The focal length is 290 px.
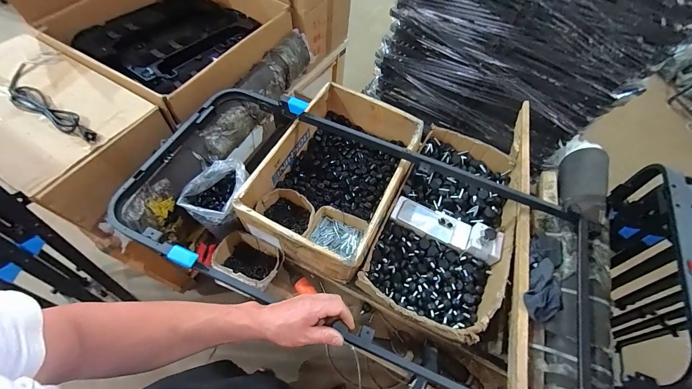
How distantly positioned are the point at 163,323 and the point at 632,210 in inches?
42.39

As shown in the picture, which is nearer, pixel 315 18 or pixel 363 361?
pixel 315 18

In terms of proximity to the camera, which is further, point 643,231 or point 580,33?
point 580,33

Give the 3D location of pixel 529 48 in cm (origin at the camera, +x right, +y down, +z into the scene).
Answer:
(72.3, -57.8, 115.1)

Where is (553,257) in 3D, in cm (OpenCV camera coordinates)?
(51.4, 15.7, 72.3)

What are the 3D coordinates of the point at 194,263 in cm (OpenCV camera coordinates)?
(-29.9, 13.6, 57.5)

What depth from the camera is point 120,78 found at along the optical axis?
789 millimetres

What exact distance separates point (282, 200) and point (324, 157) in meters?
0.21

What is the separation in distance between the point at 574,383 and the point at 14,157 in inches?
50.34

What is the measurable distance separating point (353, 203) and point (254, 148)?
0.58 metres

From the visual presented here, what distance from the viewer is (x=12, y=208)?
1.963 feet

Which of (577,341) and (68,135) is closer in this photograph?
(577,341)

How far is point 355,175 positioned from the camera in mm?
944

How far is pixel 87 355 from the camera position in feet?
1.18

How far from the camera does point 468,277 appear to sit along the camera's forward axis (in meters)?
0.78

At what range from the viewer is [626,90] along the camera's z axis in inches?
43.02

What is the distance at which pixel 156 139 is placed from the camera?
2.635 ft

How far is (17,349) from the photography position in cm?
27.6

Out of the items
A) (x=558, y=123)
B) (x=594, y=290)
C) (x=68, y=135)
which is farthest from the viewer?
(x=558, y=123)

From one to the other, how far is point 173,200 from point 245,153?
1.687 ft

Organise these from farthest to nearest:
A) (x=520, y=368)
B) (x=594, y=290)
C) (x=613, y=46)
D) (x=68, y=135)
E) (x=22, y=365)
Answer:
(x=613, y=46) > (x=68, y=135) > (x=594, y=290) > (x=520, y=368) > (x=22, y=365)

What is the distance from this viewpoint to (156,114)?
78.3 centimetres

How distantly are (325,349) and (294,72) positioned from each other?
3.876 ft
